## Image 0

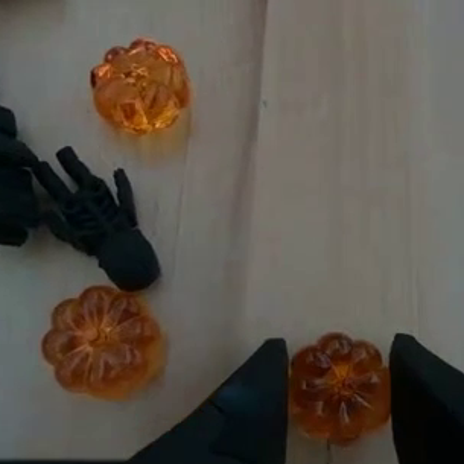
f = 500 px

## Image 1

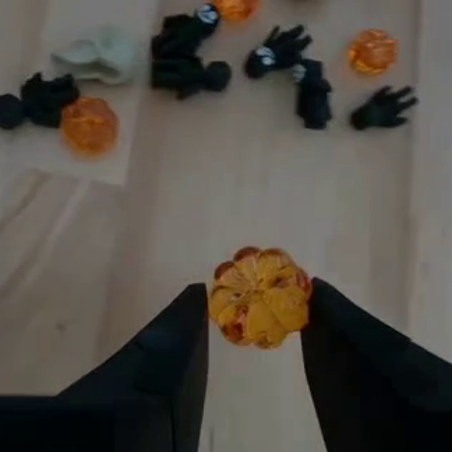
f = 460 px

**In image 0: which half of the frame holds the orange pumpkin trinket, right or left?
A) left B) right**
A

